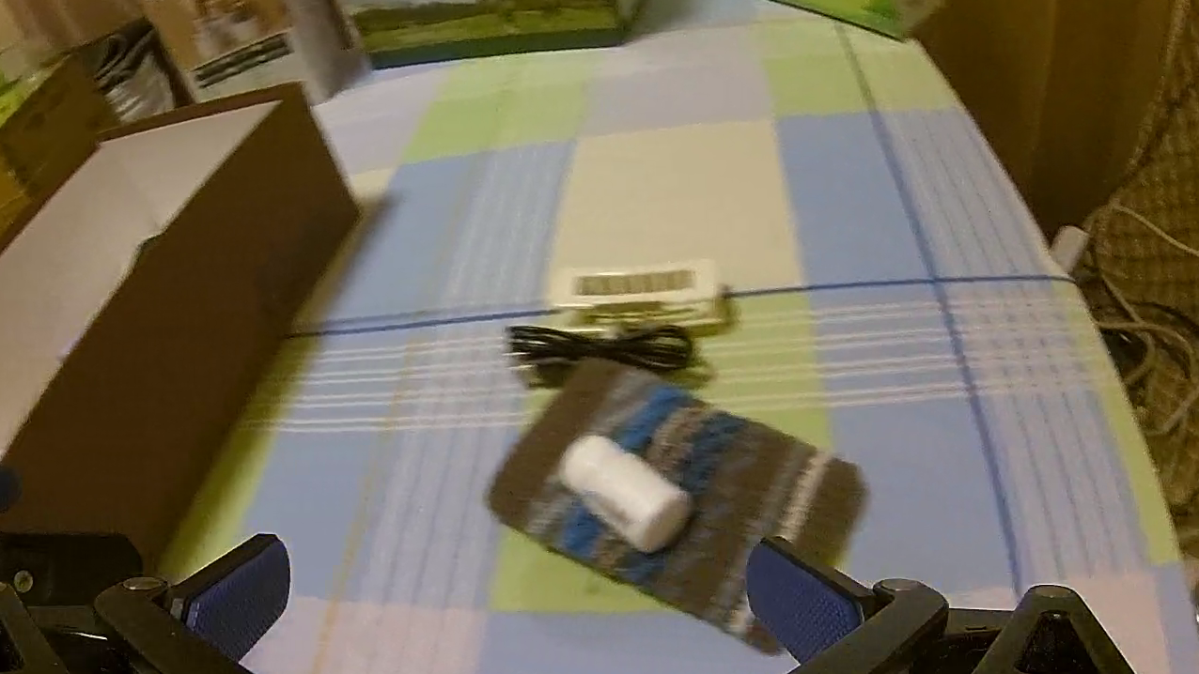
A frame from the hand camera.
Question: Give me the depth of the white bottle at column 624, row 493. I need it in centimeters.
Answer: 25.8 cm

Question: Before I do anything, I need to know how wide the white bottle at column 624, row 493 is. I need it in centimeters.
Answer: 2.8 cm

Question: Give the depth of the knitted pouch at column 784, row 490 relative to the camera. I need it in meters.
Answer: 0.263 m

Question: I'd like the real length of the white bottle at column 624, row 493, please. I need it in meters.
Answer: 0.055 m

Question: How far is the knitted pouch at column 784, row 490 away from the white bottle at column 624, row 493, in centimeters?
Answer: 6.6 cm

